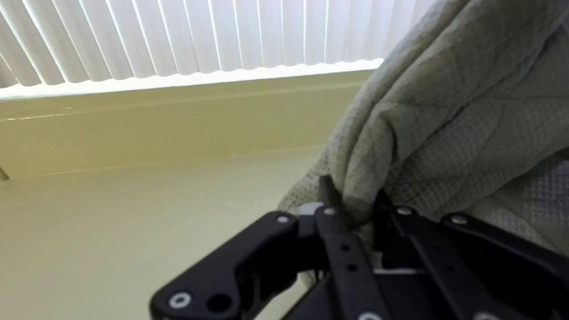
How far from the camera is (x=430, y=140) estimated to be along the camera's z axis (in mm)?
140

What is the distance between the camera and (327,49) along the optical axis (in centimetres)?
32.8

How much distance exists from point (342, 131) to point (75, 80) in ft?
0.968

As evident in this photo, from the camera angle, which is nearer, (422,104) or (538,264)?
(538,264)

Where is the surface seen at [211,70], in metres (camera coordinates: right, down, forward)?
(-0.075, -0.091, 0.327)

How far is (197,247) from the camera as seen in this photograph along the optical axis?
28.9 cm

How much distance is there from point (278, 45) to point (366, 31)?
0.087m

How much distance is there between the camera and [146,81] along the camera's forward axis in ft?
1.051

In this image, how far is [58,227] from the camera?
30.9 cm

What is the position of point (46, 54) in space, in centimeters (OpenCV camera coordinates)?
(-21.7, -9.7, 29.5)

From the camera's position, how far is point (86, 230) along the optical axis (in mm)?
306

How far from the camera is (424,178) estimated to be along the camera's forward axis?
0.487 feet

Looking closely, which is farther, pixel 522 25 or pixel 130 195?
pixel 130 195

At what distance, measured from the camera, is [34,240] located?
0.978ft

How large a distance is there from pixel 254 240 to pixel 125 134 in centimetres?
29.0

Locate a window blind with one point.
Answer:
[200, 35]

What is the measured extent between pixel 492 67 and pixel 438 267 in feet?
0.279

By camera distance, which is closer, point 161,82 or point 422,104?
point 422,104
